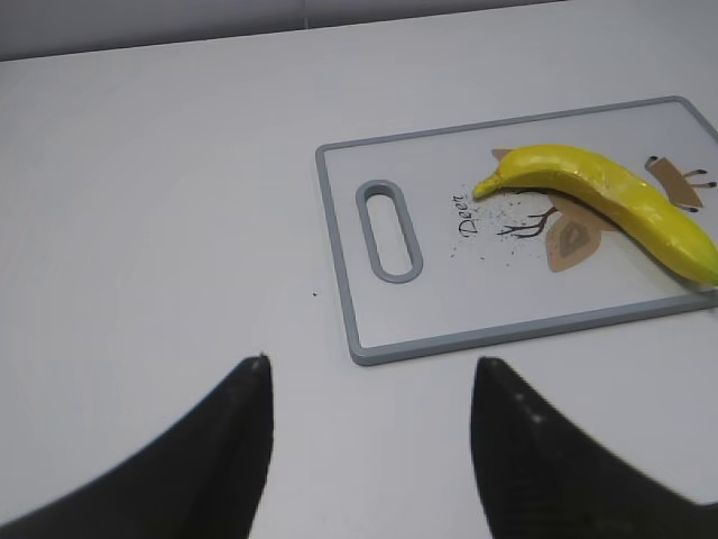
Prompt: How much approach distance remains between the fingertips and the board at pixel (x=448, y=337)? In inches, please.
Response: Approximately 8.6 in

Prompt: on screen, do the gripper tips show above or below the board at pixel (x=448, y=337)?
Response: Below

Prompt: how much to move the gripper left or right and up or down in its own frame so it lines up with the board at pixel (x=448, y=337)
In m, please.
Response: 0.054 m right and 0.106 m down

